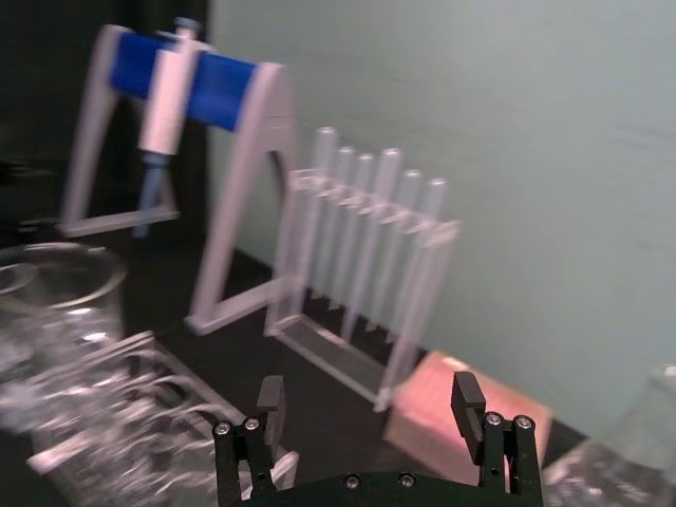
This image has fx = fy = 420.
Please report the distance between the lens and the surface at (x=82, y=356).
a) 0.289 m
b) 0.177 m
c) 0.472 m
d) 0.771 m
a)
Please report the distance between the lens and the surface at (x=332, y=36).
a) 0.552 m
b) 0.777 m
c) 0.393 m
b)
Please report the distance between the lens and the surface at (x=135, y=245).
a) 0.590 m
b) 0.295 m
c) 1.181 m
a)
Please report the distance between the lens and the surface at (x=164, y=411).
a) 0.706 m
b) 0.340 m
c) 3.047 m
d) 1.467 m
b)
